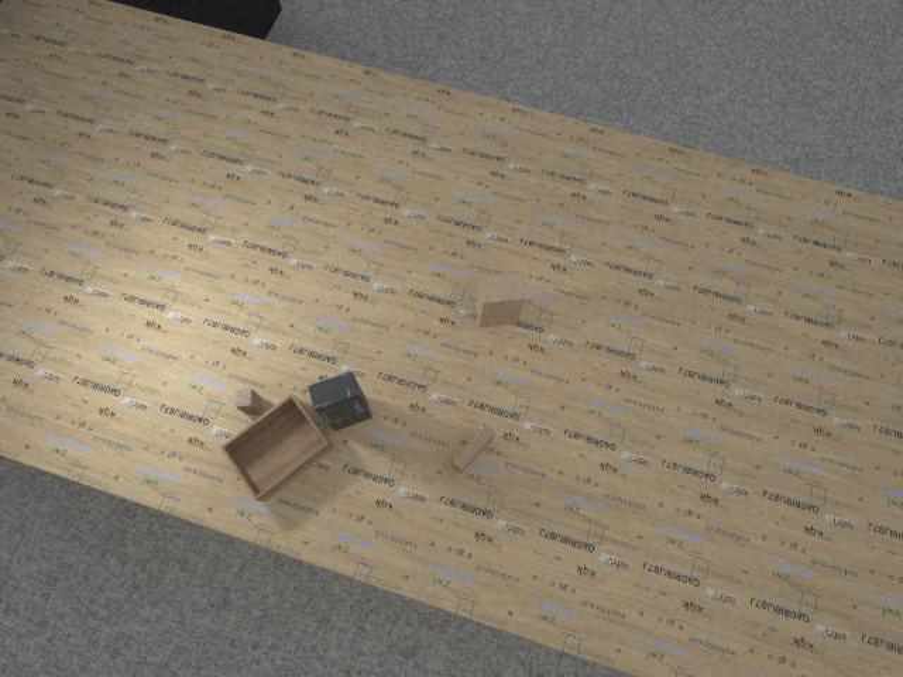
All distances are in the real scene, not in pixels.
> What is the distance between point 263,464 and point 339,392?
22.4 centimetres
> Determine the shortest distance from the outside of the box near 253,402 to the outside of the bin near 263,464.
2.0 centimetres
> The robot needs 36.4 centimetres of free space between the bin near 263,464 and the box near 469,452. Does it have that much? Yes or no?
no
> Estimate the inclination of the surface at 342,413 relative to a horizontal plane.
90°
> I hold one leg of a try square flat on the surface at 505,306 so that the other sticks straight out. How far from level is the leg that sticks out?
2°
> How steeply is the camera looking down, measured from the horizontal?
70°
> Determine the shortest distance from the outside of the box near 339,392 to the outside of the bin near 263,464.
1.7 centimetres
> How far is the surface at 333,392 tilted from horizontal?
1°
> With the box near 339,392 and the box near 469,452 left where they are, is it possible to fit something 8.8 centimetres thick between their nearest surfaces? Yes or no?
yes
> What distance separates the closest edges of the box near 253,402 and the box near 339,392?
11.1 centimetres
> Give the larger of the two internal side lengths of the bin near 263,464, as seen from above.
12.5 centimetres
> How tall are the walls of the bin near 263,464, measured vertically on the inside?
4.2 centimetres
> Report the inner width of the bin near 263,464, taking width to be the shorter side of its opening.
9.4 centimetres
